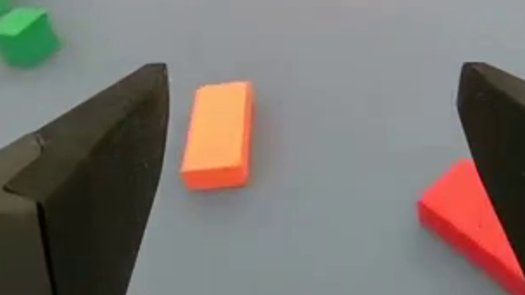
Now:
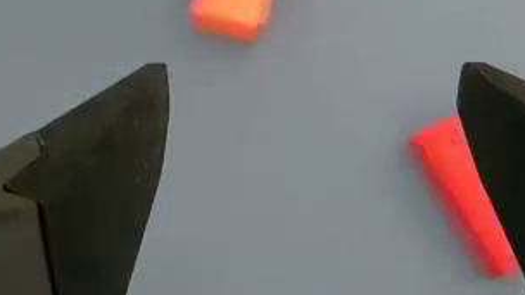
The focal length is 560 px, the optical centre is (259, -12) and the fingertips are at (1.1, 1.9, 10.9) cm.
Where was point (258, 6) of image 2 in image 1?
[239, 148]
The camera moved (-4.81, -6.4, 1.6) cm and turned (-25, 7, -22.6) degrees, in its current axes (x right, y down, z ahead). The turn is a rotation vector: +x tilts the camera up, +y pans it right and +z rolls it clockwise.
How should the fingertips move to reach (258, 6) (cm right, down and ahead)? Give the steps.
In image 1: (239, 148)
Lens distortion: small
Without the rotation = (239, 148) rotated by (25, -7, 22.6) degrees = (160, -128)
Disparity in y = -128 - 6 = -134 px
Pixels from centre = -128 - (-12) = -116 px
Depth = (focal length * move down - pixels from centre * move ahead) / disparity = (560 * (-6.4) - (-116) * 1.6) / (-134) = (-3584 - (-185.6)) / (-134) = -3398.4 / (-134) = 25.4 cm
Right of the camera = (x - centre x) * depth / focal length = (258 - 259) * 25.4 / 560 = 0.0 cm
Down from the camera = (y - centre y) * depth / focal length = (6 - (-12)) * 25.4 / 560 = 0.8 cm
Offset = (right, down, depth) - fingertips = (0.0, 0.8, 25.4) - (1.1, 1.9, 10.9) = (-1.1, -1.1, 14.5) cm
Between the fingers? no
